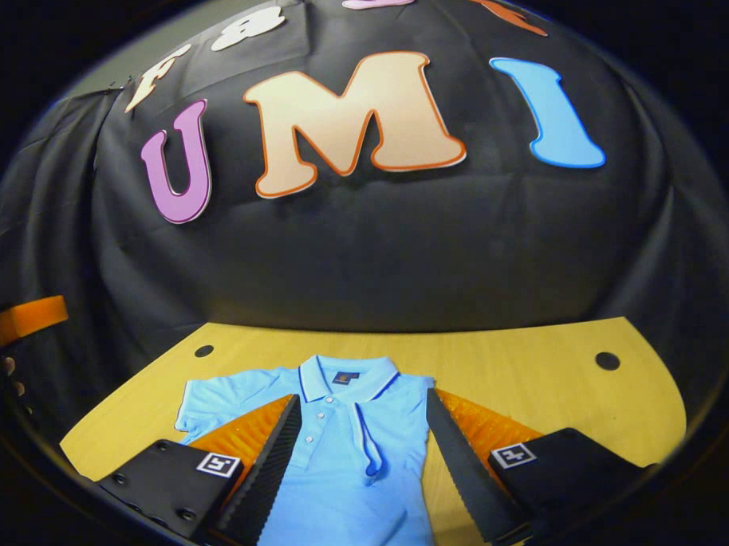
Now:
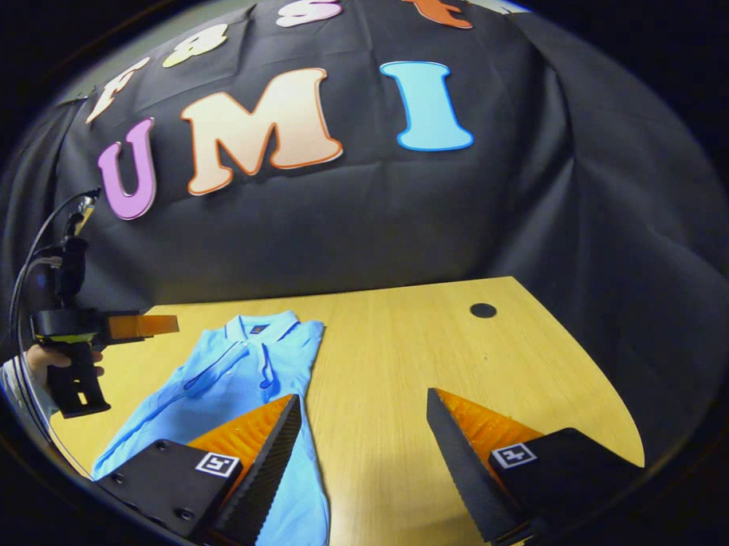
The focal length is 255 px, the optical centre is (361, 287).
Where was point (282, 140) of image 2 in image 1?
[386, 133]
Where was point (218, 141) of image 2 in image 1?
[296, 129]
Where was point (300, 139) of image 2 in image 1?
[409, 134]
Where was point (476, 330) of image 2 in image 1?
[603, 386]
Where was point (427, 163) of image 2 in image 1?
[562, 180]
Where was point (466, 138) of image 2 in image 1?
[599, 155]
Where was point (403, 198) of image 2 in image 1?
[536, 222]
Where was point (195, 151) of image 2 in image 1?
[265, 140]
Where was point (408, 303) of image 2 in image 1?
[530, 352]
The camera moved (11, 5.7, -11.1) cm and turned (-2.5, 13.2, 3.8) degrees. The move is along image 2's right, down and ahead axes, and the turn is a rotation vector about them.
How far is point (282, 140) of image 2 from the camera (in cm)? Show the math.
Same point in image 1: (386, 133)
Lens distortion: too large to triangulate
Depth ≈ 43.0 cm
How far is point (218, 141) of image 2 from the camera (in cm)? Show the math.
Same point in image 1: (296, 129)
Lens distortion: too large to triangulate
Depth ≈ 40.6 cm
